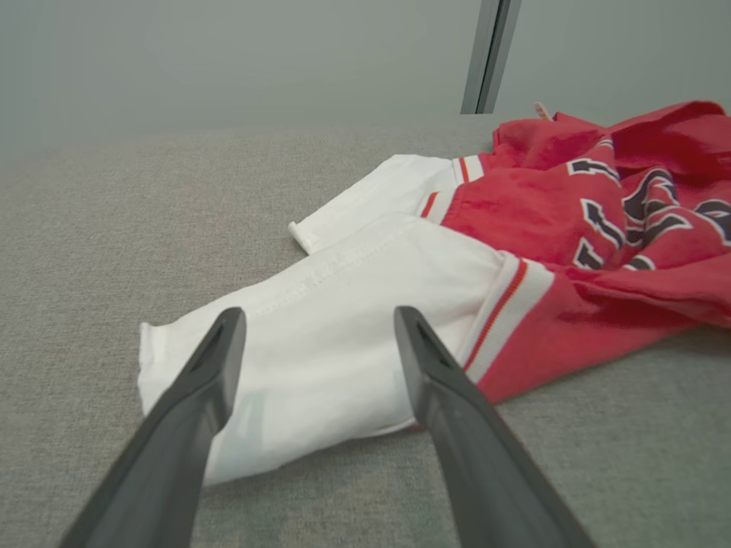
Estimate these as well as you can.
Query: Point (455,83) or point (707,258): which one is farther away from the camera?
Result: point (455,83)
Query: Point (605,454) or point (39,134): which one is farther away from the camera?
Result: point (39,134)
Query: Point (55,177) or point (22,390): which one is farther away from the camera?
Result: point (55,177)
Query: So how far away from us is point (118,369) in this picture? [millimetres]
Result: 155 millimetres
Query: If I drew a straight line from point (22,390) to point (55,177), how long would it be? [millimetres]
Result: 244 millimetres
